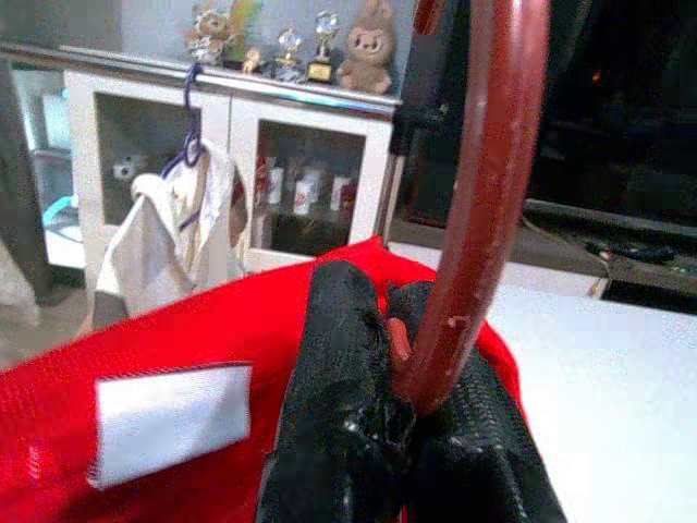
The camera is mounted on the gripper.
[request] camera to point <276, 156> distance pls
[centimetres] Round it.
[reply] Approx. 97 centimetres.
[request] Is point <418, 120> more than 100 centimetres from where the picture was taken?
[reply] No.
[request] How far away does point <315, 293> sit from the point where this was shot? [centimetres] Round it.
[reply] Approx. 8 centimetres.
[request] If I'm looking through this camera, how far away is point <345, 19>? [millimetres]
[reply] Approx. 1045 millimetres.
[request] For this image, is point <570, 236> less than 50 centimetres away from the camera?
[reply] No.
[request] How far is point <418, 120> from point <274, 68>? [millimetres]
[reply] Approx. 557 millimetres.
